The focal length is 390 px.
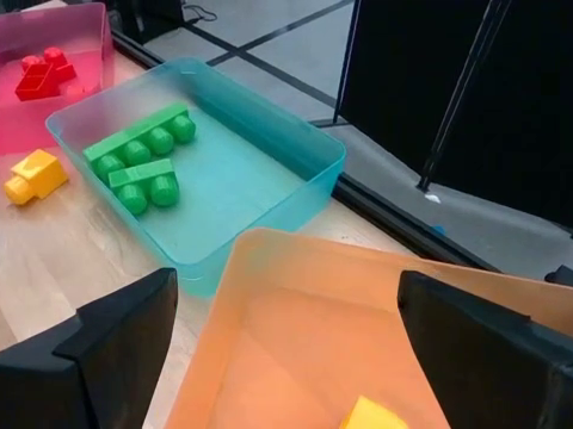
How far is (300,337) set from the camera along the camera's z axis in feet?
0.995

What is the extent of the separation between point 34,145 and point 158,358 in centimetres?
45.3

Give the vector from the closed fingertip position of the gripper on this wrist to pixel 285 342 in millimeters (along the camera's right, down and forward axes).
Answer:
(-3, 81, 191)

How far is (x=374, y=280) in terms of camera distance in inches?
11.69

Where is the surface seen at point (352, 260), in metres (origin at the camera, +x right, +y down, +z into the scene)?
(0.048, 0.034, 0.288)

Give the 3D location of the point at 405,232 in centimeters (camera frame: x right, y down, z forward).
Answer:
(10.5, 1.7, 35.3)

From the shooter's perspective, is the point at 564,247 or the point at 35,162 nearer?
the point at 35,162

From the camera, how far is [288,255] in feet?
0.987

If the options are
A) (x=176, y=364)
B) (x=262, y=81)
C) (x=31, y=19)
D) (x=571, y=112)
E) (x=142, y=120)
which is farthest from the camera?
(x=262, y=81)

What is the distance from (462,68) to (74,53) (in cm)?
113.0

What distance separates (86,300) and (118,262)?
4.3 centimetres

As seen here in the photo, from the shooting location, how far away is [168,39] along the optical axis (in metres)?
2.397

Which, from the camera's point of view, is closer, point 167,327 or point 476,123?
point 167,327

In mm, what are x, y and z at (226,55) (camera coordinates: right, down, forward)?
(-362, -944, 2264)

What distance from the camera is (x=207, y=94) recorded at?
0.463 meters

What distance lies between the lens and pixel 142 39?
2.380 m

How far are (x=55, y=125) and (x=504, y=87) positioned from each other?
126.3 cm

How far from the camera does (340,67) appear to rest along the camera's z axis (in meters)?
2.173

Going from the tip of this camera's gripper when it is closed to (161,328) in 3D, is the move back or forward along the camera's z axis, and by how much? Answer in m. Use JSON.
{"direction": "back", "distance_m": 0.019}

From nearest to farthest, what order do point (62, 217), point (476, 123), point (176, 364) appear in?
point (176, 364) → point (62, 217) → point (476, 123)

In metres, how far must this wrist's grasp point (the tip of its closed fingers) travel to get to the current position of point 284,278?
0.214

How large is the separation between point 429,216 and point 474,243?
180 mm

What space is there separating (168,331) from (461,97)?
1.393 m

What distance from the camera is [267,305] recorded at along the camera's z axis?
32.0 cm

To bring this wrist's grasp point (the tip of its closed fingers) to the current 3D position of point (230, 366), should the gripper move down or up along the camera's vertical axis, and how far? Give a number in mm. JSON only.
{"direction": "down", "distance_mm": 95}

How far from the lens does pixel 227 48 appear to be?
2319 mm

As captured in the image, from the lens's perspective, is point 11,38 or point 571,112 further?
point 571,112
